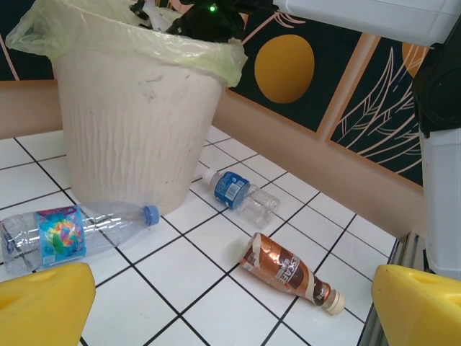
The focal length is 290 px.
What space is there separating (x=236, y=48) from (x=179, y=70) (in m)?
0.091

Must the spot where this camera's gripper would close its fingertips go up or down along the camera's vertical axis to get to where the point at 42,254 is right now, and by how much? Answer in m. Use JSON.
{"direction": "down", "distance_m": 0.060}

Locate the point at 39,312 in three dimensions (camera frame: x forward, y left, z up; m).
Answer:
(0.069, 0.046, -0.034)

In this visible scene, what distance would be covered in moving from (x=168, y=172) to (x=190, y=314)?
0.204 m

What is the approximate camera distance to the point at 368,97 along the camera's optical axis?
26.26 inches

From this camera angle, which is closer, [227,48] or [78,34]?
[78,34]

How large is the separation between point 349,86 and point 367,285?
451 mm

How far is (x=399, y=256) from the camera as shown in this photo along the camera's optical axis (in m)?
0.594

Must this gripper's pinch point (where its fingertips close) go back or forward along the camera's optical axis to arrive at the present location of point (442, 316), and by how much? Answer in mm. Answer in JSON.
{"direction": "back", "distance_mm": 28}

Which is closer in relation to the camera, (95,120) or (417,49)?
(95,120)

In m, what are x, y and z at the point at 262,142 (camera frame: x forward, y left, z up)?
(0.873, -0.100, 0.096)

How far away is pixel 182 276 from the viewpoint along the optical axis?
1.354 ft

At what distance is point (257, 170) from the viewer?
0.735 m

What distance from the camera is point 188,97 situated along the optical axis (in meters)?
0.372

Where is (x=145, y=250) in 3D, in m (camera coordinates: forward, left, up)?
(0.432, 0.128, -0.115)

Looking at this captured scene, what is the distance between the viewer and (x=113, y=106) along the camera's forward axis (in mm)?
353

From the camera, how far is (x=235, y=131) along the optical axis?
36.03 inches

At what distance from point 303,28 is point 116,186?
1.953 ft

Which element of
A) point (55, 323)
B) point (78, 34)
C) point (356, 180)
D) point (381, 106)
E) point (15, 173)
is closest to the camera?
point (55, 323)

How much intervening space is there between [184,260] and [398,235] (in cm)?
56.8

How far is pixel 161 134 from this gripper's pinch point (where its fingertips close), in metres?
0.322

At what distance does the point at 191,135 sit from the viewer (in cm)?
42.6

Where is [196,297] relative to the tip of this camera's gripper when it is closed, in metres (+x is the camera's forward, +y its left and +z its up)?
(0.297, 0.046, -0.135)

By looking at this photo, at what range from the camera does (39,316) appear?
0.069 meters

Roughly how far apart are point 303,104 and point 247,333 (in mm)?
587

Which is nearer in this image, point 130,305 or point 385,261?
point 130,305

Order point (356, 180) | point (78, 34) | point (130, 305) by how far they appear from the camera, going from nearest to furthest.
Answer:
point (78, 34), point (130, 305), point (356, 180)
